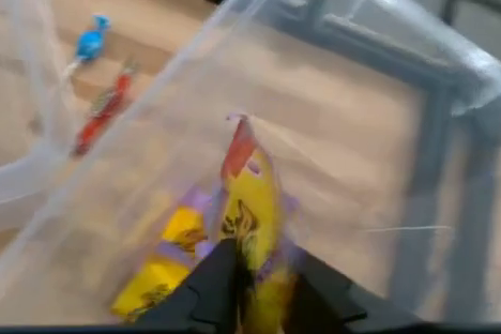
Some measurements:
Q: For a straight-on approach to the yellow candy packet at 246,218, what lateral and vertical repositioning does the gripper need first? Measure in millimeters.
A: Left by 5 mm, up by 13 mm.
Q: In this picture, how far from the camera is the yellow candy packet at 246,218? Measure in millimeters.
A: 102 mm.
